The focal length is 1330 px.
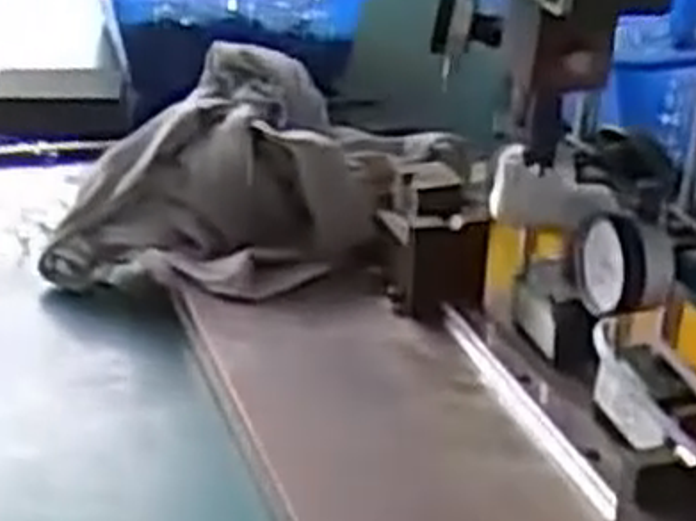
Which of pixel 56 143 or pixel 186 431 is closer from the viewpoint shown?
pixel 186 431

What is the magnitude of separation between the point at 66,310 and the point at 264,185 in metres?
0.133

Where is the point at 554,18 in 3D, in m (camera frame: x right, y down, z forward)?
(0.072, -0.085, 0.471)

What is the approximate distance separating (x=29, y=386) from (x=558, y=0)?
33.4cm

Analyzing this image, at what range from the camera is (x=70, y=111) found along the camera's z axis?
0.968 metres

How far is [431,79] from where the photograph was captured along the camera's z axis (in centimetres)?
96.3

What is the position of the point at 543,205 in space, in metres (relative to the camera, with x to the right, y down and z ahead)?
(0.076, -0.022, 0.529)

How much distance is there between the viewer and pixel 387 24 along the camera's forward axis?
3.275 ft

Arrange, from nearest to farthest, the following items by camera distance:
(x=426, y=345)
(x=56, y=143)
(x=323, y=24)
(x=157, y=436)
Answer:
1. (x=157, y=436)
2. (x=426, y=345)
3. (x=56, y=143)
4. (x=323, y=24)

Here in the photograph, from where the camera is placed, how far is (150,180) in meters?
0.733

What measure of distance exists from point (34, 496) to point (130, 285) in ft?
0.653

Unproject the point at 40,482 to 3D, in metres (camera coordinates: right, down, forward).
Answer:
(-0.137, 0.099, 0.585)

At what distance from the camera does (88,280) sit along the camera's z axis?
0.755 m

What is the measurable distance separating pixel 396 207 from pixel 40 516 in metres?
0.254

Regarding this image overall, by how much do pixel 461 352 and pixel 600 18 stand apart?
0.789ft

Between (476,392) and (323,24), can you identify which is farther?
(323,24)

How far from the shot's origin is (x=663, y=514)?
1.566 ft

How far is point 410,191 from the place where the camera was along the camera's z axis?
69.5cm

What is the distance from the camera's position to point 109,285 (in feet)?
2.480

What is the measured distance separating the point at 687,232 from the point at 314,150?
0.890 feet

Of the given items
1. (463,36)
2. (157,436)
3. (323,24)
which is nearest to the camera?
(157,436)

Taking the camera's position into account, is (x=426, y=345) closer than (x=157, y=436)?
No

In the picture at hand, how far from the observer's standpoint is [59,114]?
3.224 ft
